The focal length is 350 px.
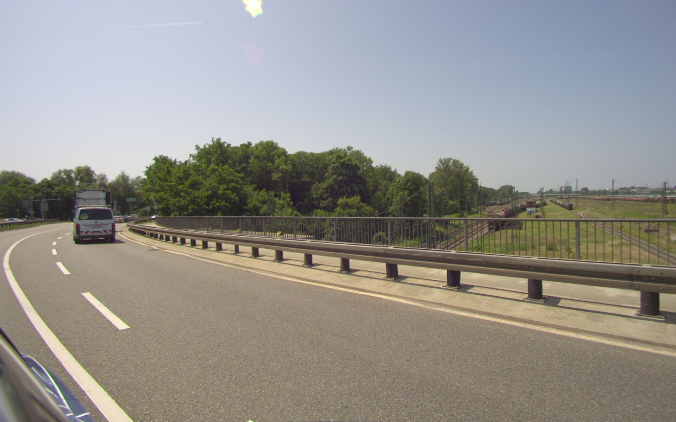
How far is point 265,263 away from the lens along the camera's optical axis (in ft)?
32.6

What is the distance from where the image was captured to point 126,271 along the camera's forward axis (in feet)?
31.3

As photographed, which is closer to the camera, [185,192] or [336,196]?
[185,192]

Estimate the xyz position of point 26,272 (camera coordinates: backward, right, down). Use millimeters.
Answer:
(-9359, -8168, 1631)

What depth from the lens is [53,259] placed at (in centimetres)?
1213

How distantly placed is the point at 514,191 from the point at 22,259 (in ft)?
222

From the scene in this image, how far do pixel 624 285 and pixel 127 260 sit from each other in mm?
12889

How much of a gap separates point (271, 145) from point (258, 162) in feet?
18.0

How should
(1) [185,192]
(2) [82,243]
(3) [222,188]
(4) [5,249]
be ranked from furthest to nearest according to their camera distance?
(3) [222,188], (1) [185,192], (2) [82,243], (4) [5,249]

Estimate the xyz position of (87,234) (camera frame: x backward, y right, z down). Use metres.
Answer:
(-17.89, -12.49, 1.21)

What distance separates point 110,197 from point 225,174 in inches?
1231

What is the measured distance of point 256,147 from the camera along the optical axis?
7759 centimetres

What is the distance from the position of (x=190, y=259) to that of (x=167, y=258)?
3.62ft

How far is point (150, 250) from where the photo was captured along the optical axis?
15166 mm

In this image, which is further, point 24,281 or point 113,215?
point 113,215

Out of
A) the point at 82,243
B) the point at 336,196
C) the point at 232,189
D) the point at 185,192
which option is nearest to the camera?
the point at 82,243

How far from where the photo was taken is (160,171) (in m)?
63.0

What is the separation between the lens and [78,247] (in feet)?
57.8

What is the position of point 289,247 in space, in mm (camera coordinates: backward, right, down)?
(-9087, -1126, 957)

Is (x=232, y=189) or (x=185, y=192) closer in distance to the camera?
(x=185, y=192)

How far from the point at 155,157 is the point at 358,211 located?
146ft

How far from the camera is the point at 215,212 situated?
52929 millimetres

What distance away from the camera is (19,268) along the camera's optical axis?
10.1 meters
